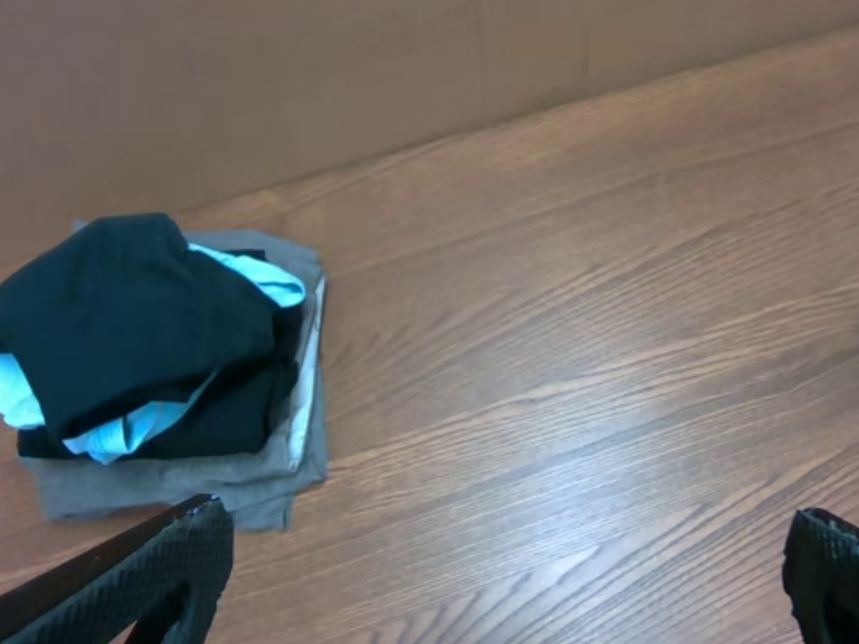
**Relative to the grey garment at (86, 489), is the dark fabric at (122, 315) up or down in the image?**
up

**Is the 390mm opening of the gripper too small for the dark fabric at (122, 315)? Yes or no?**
no

